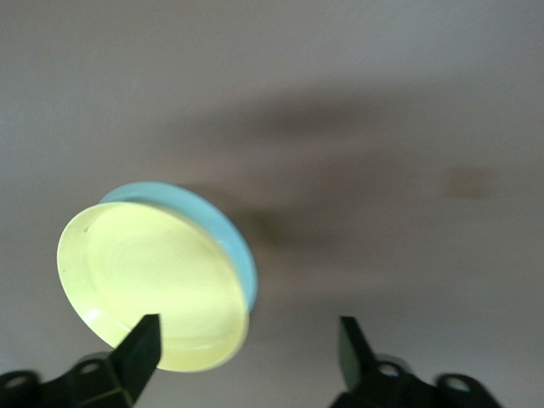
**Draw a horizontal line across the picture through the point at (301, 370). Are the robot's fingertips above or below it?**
Above.

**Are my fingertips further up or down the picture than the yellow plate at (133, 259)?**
Down.

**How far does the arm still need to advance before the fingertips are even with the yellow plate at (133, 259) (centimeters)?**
12.8 centimeters.

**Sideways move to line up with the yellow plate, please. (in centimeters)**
Left 11.3 centimeters.

